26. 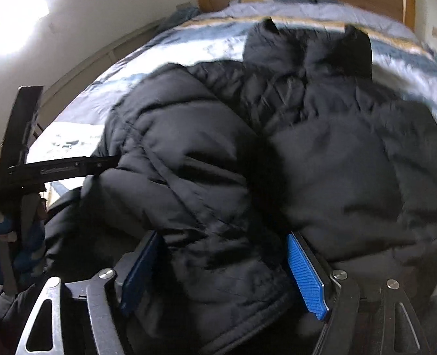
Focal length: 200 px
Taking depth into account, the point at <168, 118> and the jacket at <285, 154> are 10.0 centimeters apart.
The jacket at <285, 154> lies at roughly 14.1 centimeters from the camera.
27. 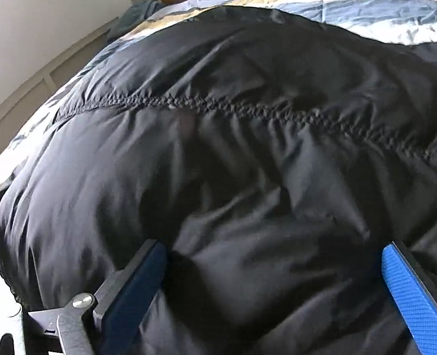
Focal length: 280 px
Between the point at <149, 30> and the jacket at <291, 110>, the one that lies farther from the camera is the point at <149, 30>.
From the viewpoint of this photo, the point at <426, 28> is 42.3 centimeters away.
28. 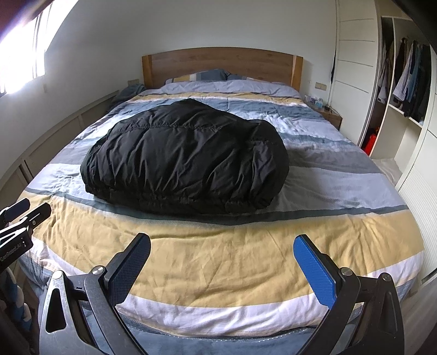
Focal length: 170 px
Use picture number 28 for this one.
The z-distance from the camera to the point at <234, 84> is 139.7 centimeters.
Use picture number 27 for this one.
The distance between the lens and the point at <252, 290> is 10.3 centimeters.
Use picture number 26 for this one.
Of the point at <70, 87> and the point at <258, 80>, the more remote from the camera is the point at <70, 87>.
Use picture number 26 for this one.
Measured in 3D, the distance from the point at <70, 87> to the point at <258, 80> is 141.1 centimeters.
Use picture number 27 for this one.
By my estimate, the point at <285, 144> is 13.7 centimeters from the camera.
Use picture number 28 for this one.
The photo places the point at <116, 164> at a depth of 27.8 centimeters.
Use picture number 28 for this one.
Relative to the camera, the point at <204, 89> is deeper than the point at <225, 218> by 104.7 centimeters.
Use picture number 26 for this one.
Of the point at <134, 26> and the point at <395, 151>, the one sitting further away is the point at <134, 26>.
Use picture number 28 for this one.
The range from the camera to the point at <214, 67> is 153.5 centimeters.
